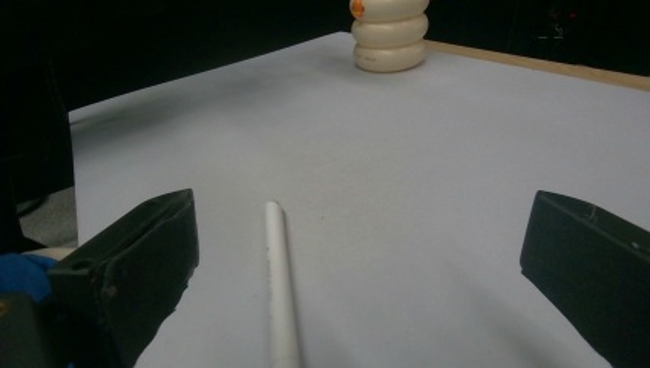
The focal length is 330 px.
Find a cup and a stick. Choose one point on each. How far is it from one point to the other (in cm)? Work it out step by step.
Cup: at (388, 29), depth ≈ 42.4 cm
Stick: at (282, 292), depth ≈ 17.8 cm
Gap across the image ≈ 27.5 cm
Depth gap = 42.4 − 17.8 = 24.6 cm
Straight-line distance = √(gap across the image² + depth gap²) = √(27.5² + 24.6²) = 36.9 cm
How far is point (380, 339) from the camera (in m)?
0.162
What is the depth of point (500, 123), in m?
0.314
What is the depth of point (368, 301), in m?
0.180
